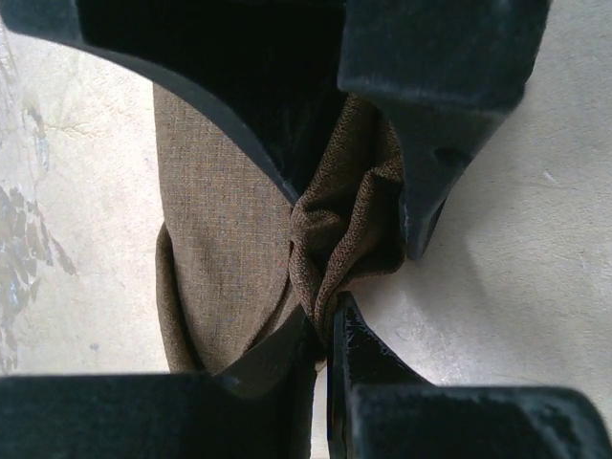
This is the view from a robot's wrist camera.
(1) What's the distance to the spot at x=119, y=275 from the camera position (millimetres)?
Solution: The spot at x=119, y=275 sits 274 millimeters from the camera.
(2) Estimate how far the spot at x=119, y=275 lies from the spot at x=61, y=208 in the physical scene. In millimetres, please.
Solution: A string stretched from the spot at x=61, y=208 to the spot at x=119, y=275 would measure 70 millimeters.
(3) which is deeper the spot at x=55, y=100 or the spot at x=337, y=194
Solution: Between the spot at x=55, y=100 and the spot at x=337, y=194, the more distant from the lens is the spot at x=55, y=100.
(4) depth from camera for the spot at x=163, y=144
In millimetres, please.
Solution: The estimated depth of the spot at x=163, y=144 from the camera is 215 millimeters.
